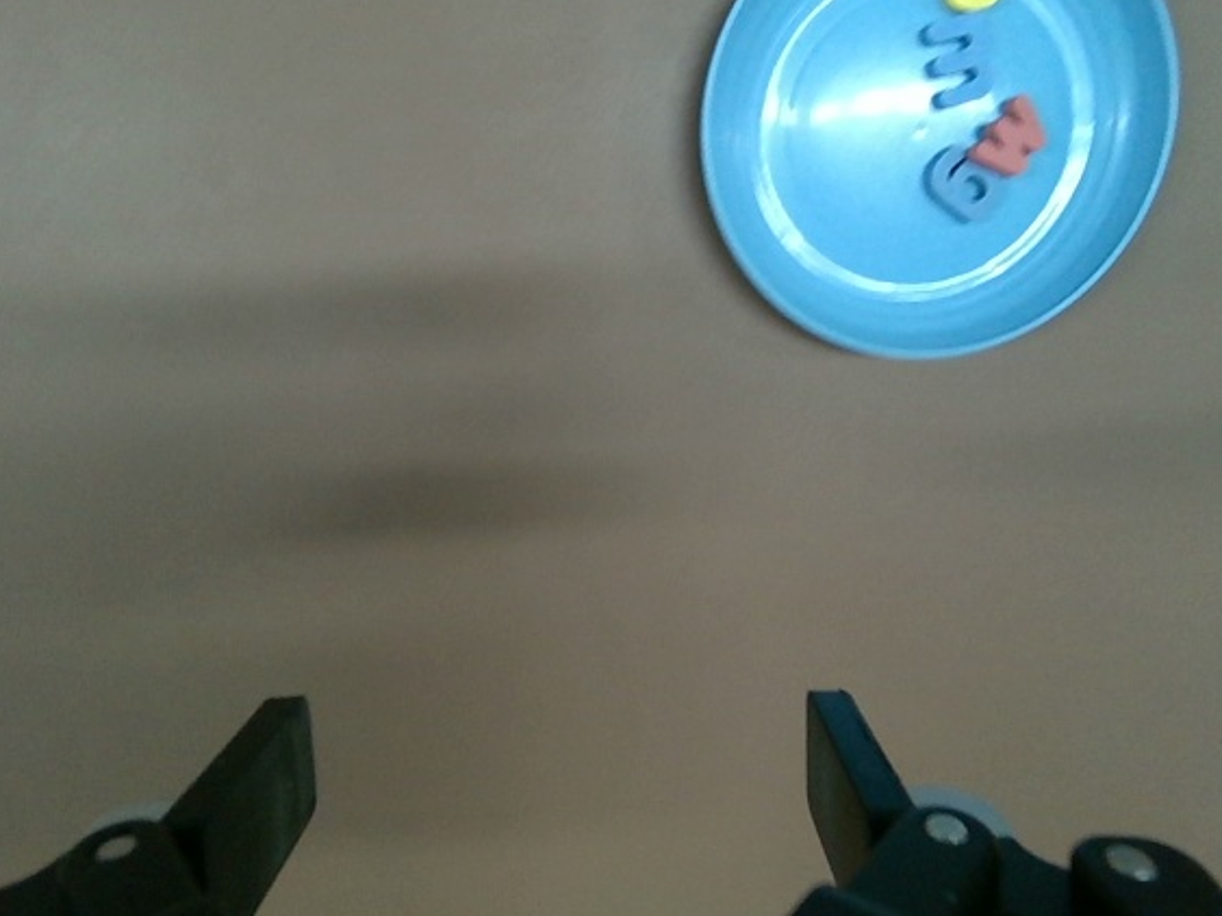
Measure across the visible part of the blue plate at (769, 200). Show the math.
Physical size ≈ 19.9 cm
Edge pixels: (699, 117), (1177, 117)
Size in the image = 1177 - 699 = 478 px
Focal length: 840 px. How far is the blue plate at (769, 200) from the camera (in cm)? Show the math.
Distance from the camera = focal length × physical size / size in the image = 840 × 19.9 / 478 = 35.0 cm
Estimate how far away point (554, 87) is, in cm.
36.9
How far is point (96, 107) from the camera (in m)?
0.372
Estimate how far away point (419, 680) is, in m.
0.438
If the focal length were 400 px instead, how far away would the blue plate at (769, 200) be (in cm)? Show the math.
Distance from the camera = focal length × physical size / size in the image = 400 × 19.9 / 478 = 16.7 cm
